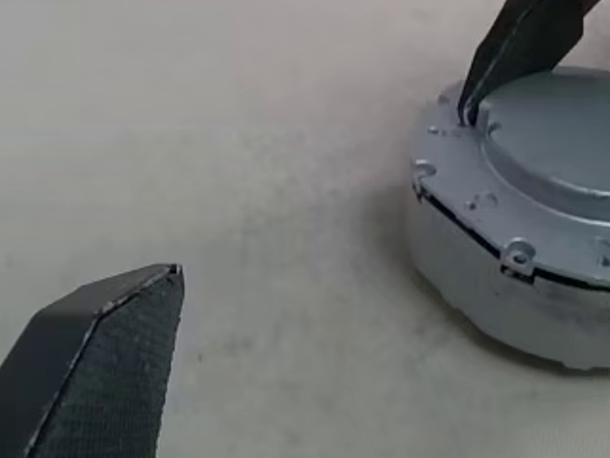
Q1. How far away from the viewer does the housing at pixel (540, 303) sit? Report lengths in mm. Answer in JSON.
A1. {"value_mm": 155}

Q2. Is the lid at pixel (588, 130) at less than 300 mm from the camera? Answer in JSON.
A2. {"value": true}

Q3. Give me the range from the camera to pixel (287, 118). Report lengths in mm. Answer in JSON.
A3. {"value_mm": 251}

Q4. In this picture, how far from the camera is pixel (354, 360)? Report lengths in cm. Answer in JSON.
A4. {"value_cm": 17.3}

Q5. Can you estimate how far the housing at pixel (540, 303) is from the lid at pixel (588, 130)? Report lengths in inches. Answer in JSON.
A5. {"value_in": 1.9}

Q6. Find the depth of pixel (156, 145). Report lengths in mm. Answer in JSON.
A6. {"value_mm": 242}

